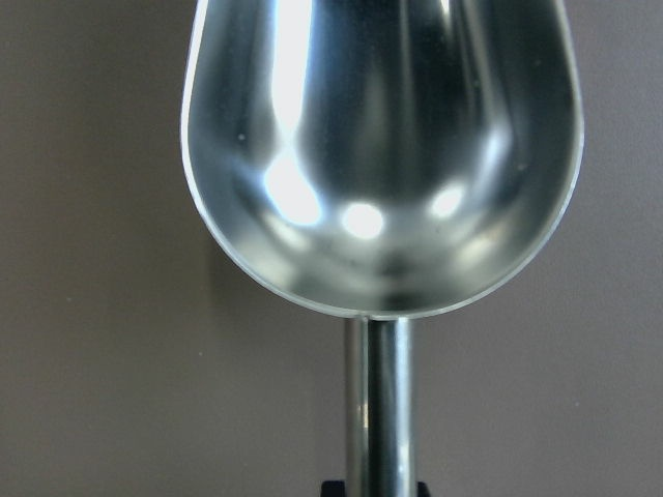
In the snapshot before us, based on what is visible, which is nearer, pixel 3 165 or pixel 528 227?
pixel 528 227

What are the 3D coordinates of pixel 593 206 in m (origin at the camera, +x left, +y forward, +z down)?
(-0.098, 0.181, -0.015)

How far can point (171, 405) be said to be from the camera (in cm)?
19.5

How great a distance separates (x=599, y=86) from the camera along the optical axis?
0.574ft

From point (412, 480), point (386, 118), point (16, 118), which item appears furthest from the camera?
point (16, 118)

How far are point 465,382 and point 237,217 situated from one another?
0.12m

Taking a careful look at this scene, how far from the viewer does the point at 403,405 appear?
4.76 inches

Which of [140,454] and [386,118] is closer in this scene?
[386,118]

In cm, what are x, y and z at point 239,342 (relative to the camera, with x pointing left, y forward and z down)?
(3.7, 19.1, 3.8)

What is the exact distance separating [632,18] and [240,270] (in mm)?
172

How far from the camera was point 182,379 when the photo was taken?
0.19 m

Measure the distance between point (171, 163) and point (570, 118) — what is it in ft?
0.45

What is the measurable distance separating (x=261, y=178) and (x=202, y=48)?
1.47 inches

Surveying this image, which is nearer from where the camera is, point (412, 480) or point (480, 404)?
point (412, 480)

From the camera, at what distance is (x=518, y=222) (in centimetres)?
13.0

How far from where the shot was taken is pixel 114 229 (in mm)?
186

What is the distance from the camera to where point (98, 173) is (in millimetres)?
183

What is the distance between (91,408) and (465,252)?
0.534 ft

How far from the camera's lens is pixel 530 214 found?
13.0cm

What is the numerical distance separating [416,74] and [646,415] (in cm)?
16.3

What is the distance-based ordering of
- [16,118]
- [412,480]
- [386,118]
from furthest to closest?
[16,118] > [386,118] > [412,480]

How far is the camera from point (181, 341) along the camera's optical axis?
0.627 feet

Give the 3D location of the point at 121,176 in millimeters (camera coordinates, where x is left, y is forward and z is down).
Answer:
(81, 183, -27)
